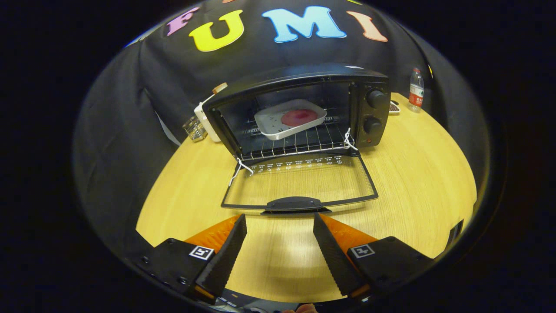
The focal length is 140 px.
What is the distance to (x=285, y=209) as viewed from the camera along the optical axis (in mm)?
190

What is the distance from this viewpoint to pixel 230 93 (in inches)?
7.73

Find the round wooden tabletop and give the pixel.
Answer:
[417,182]

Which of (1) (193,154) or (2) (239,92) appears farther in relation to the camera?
(1) (193,154)

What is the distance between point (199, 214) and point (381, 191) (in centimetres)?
38.0

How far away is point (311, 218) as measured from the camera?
7.92 inches

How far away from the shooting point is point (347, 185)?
23.1 centimetres

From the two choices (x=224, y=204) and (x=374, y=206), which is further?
(x=224, y=204)

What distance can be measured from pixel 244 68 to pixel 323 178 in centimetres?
64.0

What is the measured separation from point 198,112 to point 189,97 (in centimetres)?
42.5

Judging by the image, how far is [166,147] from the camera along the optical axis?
54.2 centimetres

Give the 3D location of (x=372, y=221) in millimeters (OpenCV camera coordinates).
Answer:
(142, 110, 162)

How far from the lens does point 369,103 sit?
18.8cm

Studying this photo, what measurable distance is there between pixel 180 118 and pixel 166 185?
20.64 inches

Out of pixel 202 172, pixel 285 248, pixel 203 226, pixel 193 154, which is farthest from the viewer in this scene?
pixel 193 154

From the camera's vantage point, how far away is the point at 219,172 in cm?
35.4

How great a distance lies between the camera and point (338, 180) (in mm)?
245

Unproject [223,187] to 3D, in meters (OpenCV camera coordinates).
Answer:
(-0.137, 0.077, 0.305)

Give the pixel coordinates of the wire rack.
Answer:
[295, 141]
